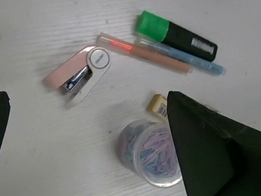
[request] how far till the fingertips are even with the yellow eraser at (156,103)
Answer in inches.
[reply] about 3.3 inches
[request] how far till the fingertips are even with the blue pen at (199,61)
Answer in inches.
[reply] about 5.3 inches
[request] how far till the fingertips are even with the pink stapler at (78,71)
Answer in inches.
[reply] about 3.7 inches
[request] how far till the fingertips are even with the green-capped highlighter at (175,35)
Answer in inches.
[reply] about 5.9 inches
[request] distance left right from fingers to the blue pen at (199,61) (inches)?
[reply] 5.0 inches right
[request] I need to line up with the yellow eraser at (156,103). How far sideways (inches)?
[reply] 2.9 inches right
